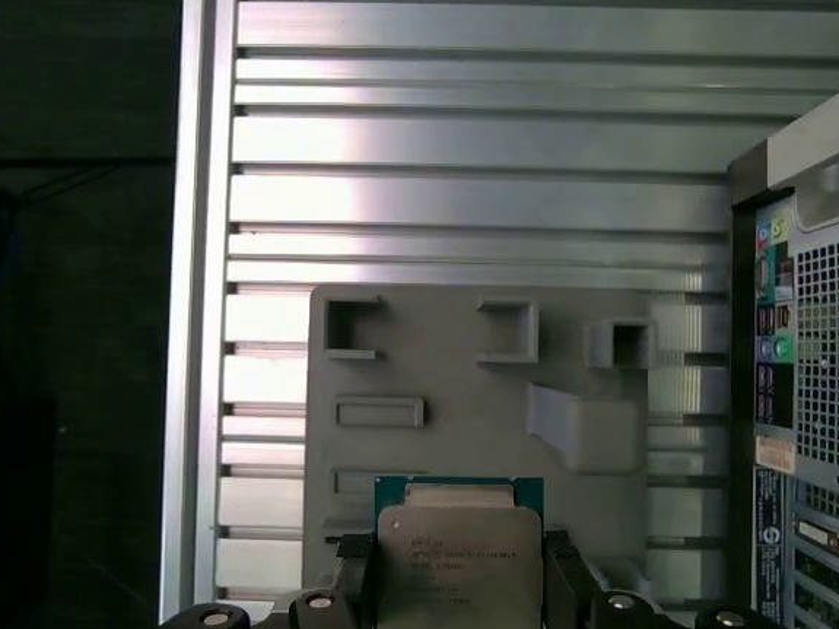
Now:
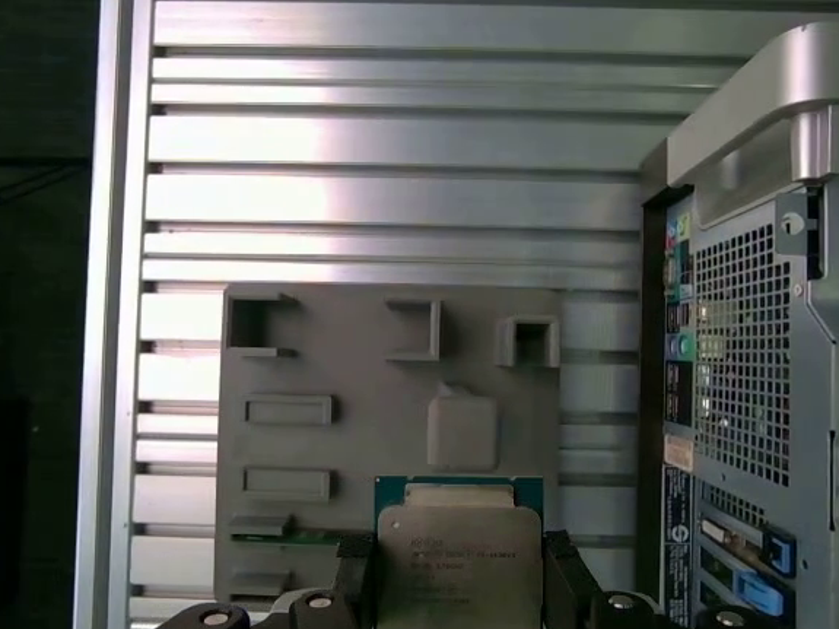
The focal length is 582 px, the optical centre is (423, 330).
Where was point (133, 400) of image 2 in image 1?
[218, 402]
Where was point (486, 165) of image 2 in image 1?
[572, 167]
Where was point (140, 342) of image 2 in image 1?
[224, 343]
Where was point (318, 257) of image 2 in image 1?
[404, 259]
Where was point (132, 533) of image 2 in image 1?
[217, 536]
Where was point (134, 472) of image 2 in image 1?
[220, 474]
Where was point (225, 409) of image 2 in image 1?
[313, 411]
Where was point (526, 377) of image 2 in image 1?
[613, 379]
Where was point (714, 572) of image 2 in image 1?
[809, 574]
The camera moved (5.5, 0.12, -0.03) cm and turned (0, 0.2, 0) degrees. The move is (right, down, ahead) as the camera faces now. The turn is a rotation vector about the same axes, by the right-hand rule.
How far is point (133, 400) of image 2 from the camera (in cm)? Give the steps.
Match in image 1: (218, 402)
Lens distortion: small
With the camera's turn undone = (218, 402) rotated by (0, -0.2, 0) degrees = (216, 402)
Shift in x = 216 - 133 = 83 px
Pixels from centre = 216 - 423 = -207 px
Depth = (focal length * move right - pixels from centre * move ahead) / shift = (582 * 5.5 - (-207) * (-0.03)) / 83 = (3201 - 6.21) / 83 = 3194.79 / 83 = 38.5 cm
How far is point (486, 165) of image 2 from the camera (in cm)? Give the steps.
Match in image 1: (572, 167)
Lens distortion: small
With the camera's turn undone = (572, 167) rotated by (0, -0.2, 0) degrees = (570, 167)
Shift in x = 570 - 486 = 84 px
Pixels from centre = 570 - 423 = 147 px
Depth = (focal length * move right - pixels from centre * move ahead) / shift = (582 * 5.5 - 147 * (-0.03)) / 84 = (3201 - (-4.41)) / 84 = 3205.41 / 84 = 38.2 cm
